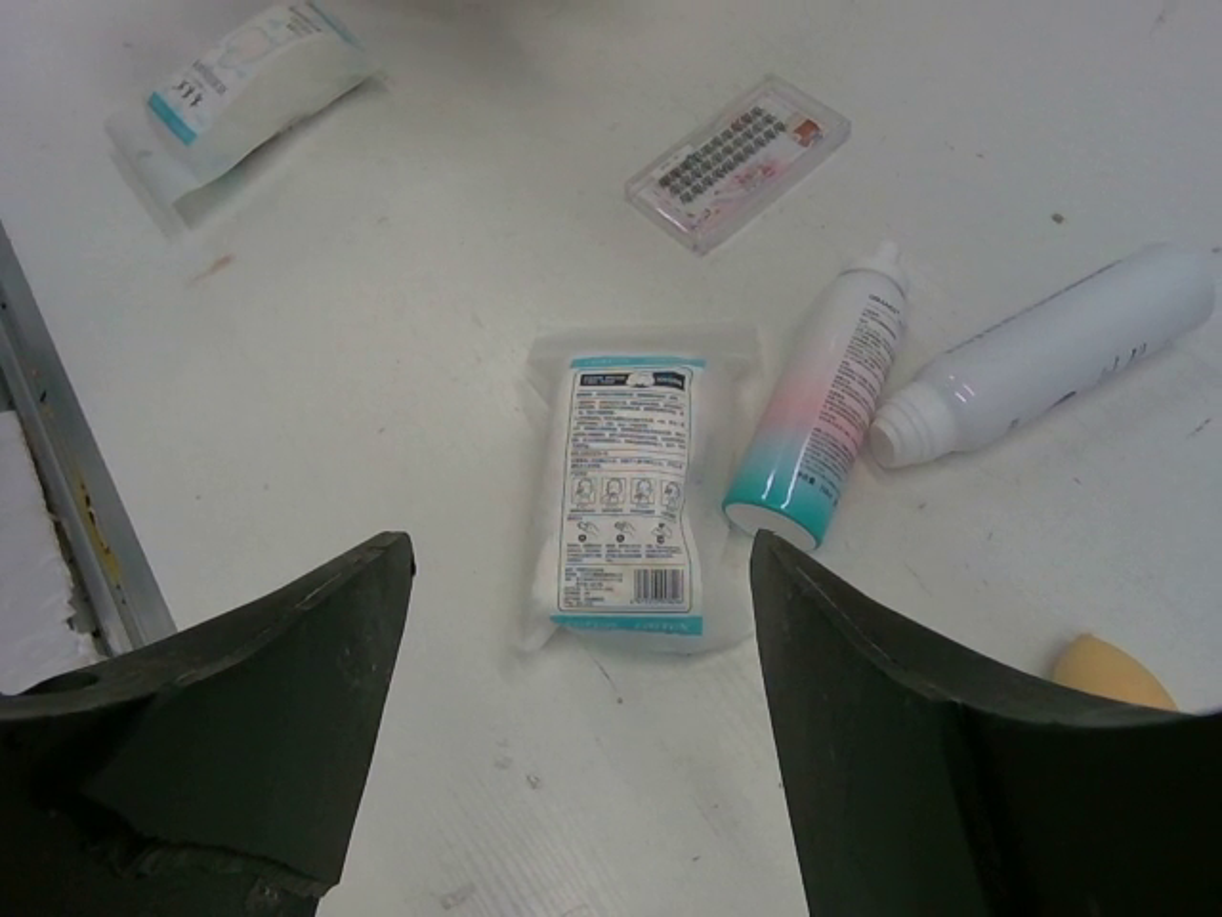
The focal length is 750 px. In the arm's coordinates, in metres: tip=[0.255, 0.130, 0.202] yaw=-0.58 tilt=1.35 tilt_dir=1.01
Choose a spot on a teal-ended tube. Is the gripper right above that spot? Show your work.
Teal-ended tube: at (825, 411)
Spot straight below the gripper: (648, 704)
Offset right in the image ≈ 0.079 m
Offset up in the image ≈ 0.109 m
Image right, in the arm's axes = (cos(yaw), sin(yaw)) = (cos(-0.58), sin(-0.58)) = (0.836, -0.548)
Image up, in the arm's axes = (-sin(yaw), cos(yaw)) = (0.548, 0.836)
Move = offset right × image right + offset up × image up = 0.079 × (0.836, -0.548) + 0.109 × (0.548, 0.836) = (0.126, 0.048) m
Goal = tip + move = (0.255, 0.130) + (0.126, 0.048) = (0.381, 0.178) m
Distance to move = √(0.126² + 0.048²) = 0.135 m
Lined up (within 0.02 m)? 0.135 ≥ 0.02, so no
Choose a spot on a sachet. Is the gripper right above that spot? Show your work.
Sachet: at (621, 497)
Spot straight below the gripper: (648, 704)
Offset right in the image ≈ -0.007 m
Offset up in the image ≈ 0.074 m
Image right, in the arm's axes = (cos(yaw), sin(yaw)) = (cos(-0.58), sin(-0.58)) = (0.836, -0.548)
Image up, in the arm's axes = (-sin(yaw), cos(yaw)) = (0.548, 0.836)
Move = offset right × image right + offset up × image up = -0.007 × (0.836, -0.548) + 0.074 × (0.548, 0.836) = (0.035, 0.066) m
Goal = tip + move = (0.255, 0.130) + (0.035, 0.066) = (0.290, 0.196) m
Distance to move = √(0.035² + 0.066²) = 0.075 m
Lined up (within 0.02 m)? 0.075 ≥ 0.02, so no
